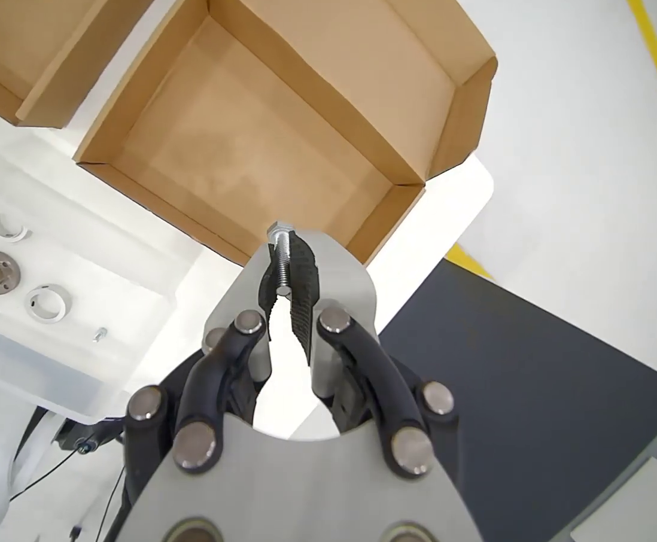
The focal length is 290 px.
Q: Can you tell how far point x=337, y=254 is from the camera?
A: around 0.109 m
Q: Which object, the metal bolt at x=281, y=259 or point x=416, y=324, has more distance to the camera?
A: point x=416, y=324
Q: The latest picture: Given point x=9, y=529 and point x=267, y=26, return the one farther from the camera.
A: point x=9, y=529
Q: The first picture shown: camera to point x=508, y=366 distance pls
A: around 0.867 m
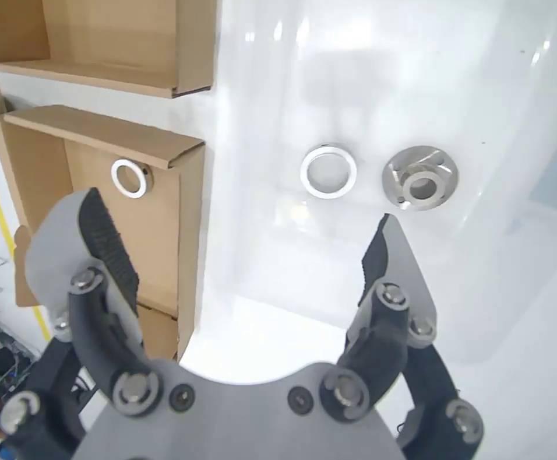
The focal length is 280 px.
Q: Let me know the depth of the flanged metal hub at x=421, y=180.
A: around 0.230 m
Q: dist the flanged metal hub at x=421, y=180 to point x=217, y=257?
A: around 0.237 m
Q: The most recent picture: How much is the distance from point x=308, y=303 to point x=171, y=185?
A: around 0.217 m
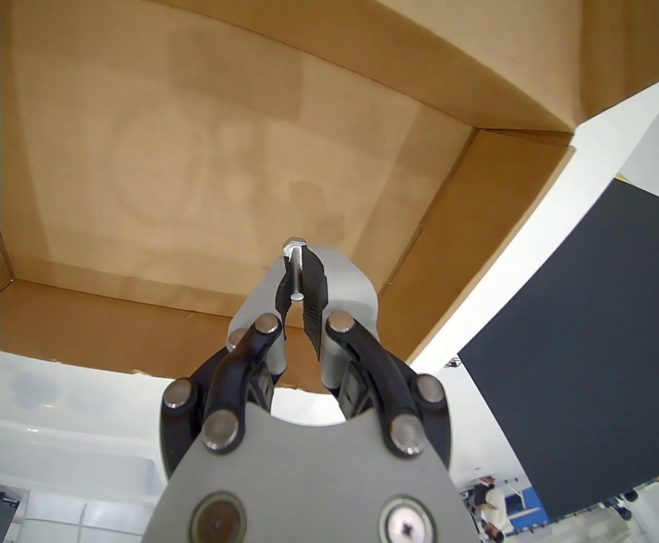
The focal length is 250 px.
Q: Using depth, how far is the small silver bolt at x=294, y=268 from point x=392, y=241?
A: around 0.102 m
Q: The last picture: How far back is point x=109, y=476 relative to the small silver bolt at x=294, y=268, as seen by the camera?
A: around 0.163 m
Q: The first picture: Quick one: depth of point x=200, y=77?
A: around 0.299 m
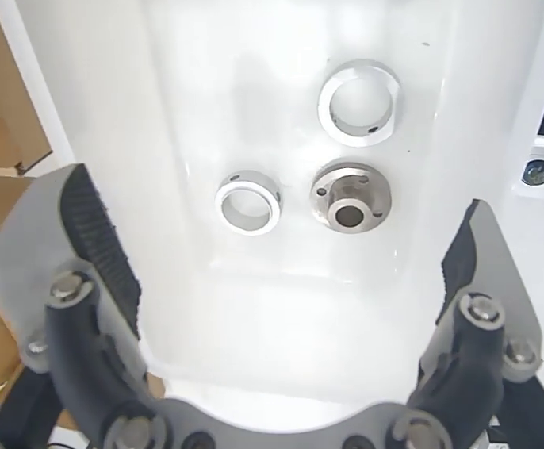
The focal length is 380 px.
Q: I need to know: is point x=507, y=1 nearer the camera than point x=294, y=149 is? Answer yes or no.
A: yes
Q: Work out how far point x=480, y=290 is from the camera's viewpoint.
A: around 0.093 m
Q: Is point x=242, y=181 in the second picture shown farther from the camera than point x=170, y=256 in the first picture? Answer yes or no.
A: no
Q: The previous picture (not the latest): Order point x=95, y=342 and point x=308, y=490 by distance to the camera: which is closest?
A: point x=308, y=490
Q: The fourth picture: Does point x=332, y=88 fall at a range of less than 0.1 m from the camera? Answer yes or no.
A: no
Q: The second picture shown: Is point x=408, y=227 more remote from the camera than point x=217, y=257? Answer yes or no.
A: no
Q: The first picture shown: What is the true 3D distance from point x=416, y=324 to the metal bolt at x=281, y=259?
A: around 1.132 m
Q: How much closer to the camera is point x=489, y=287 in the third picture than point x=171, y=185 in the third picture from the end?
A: 0.068 m
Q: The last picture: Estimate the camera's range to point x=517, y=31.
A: around 0.184 m
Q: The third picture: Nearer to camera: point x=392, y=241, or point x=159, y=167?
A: point x=159, y=167
